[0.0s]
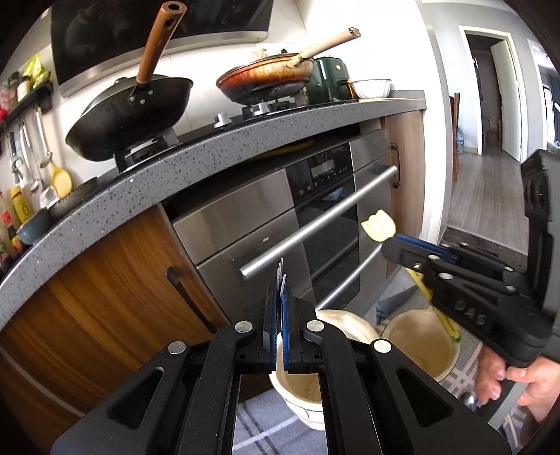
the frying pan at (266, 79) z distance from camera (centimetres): 47.3
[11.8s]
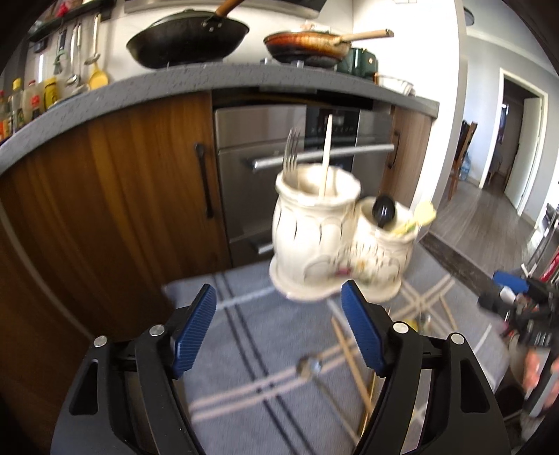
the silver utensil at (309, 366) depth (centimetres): 20.1
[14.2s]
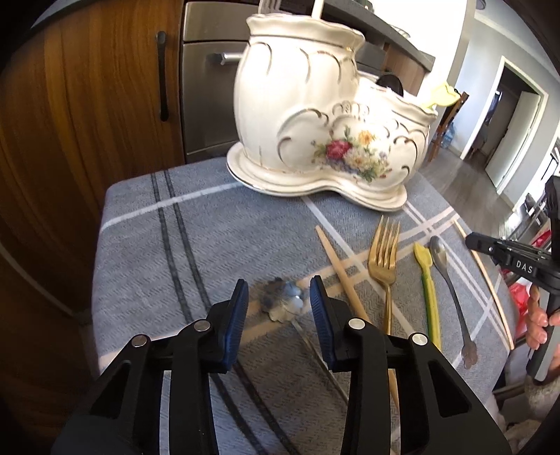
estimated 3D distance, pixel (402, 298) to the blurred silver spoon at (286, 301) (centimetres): 9.6
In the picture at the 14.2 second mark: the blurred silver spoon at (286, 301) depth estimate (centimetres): 13.3
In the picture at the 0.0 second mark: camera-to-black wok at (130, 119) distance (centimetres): 29.7
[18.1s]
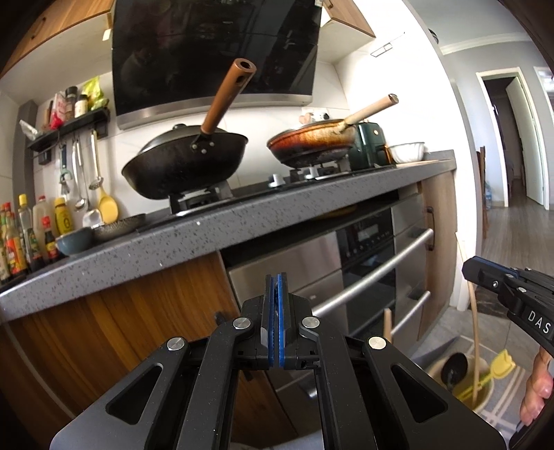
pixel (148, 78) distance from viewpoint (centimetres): 52.2
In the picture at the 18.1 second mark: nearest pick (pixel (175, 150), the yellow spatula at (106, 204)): pixel (175, 150)
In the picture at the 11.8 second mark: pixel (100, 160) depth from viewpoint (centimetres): 24.1
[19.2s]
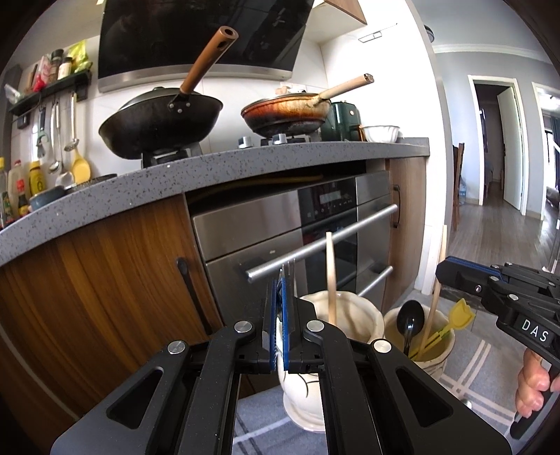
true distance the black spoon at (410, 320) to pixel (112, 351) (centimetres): 43.2
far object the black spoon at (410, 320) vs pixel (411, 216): pixel (411, 216)
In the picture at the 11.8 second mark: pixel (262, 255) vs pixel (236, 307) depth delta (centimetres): 29.6
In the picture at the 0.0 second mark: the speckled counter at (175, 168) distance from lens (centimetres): 22.0
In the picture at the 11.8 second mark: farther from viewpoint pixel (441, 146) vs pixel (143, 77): pixel (441, 146)
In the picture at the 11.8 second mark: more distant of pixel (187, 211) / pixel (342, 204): pixel (187, 211)
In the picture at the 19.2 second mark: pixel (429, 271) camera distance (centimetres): 96.4
